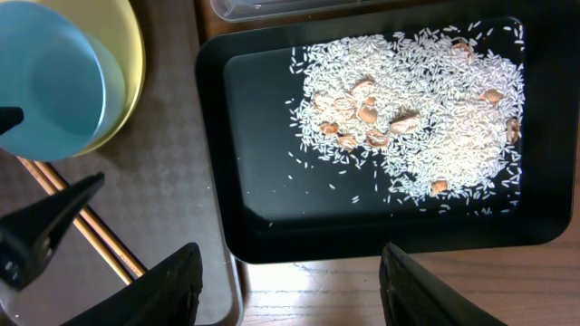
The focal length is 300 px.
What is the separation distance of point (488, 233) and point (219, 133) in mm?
246

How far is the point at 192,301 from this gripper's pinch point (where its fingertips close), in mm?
33

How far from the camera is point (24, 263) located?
0.175m

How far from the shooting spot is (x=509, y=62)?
0.236 meters

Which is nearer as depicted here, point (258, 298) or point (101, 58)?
point (101, 58)

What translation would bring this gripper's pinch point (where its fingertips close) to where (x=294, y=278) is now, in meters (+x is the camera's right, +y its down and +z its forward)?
(0.007, 0.084, 0.203)

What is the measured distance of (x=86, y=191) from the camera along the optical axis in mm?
212

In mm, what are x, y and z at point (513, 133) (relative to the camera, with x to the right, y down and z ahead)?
(191, -24, 246)

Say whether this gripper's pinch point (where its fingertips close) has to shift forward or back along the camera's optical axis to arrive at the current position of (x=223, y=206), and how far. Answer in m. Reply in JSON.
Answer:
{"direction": "forward", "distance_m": 0.159}

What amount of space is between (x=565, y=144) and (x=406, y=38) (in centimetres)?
14.4

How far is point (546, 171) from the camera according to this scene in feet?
0.775

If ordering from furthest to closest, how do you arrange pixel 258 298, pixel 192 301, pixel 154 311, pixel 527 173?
pixel 258 298
pixel 527 173
pixel 192 301
pixel 154 311

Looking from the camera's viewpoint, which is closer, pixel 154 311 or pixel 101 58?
pixel 154 311

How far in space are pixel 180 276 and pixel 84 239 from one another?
0.288 metres

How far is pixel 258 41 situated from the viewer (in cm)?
23.5

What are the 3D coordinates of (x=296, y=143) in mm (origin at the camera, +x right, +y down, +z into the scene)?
(9, -16, 264)

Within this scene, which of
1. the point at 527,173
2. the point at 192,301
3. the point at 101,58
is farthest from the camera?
the point at 527,173

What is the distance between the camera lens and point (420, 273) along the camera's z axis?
0.247 feet

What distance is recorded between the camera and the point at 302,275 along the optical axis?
0.296 m

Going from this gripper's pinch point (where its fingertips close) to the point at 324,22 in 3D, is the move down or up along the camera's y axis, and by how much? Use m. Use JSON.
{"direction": "up", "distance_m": 0.136}

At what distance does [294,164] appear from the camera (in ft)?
0.882

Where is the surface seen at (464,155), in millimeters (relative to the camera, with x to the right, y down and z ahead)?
(153, -6, 252)

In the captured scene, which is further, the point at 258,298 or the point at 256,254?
the point at 258,298

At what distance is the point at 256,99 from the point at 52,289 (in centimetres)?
31.2

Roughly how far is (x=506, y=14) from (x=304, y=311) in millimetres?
321

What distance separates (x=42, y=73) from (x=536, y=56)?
1.387 ft

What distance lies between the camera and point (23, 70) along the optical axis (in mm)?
260
